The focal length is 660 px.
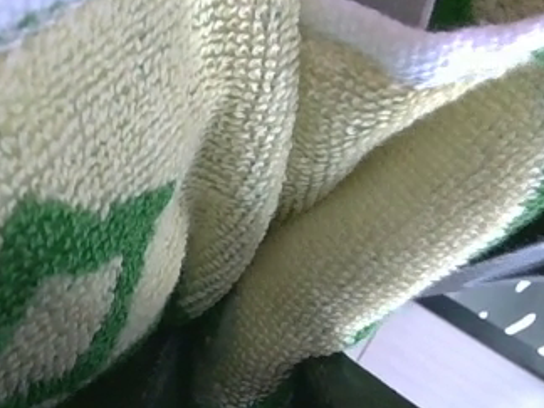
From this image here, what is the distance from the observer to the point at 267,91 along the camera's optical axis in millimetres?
94

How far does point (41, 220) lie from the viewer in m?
0.072

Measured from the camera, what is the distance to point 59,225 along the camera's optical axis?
0.249ft

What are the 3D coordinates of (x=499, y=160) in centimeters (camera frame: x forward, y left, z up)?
(9.5, -3.2, 0.6)

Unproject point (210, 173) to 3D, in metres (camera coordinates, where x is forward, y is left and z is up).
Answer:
(0.100, 0.009, 0.005)

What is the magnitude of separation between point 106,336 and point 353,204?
4.4 cm

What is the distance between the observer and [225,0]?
0.277 feet

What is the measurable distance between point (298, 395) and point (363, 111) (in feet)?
0.154

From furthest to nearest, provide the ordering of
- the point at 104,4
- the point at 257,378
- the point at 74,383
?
the point at 257,378 > the point at 74,383 > the point at 104,4

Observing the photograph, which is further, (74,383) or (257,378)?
(257,378)

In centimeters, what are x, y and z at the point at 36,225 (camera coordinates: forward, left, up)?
(7.2, 2.6, -0.2)

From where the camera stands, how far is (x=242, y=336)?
11.5 centimetres

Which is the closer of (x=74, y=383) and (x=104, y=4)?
(x=104, y=4)

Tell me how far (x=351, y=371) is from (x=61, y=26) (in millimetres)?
68

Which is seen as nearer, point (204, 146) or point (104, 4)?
point (104, 4)

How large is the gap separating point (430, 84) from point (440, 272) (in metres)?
0.030

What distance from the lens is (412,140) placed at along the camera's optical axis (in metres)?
0.099

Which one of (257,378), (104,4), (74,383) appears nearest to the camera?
(104,4)

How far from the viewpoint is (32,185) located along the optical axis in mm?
70

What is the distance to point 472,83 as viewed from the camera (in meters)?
0.096

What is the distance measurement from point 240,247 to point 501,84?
0.047 m

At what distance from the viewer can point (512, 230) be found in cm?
10.5
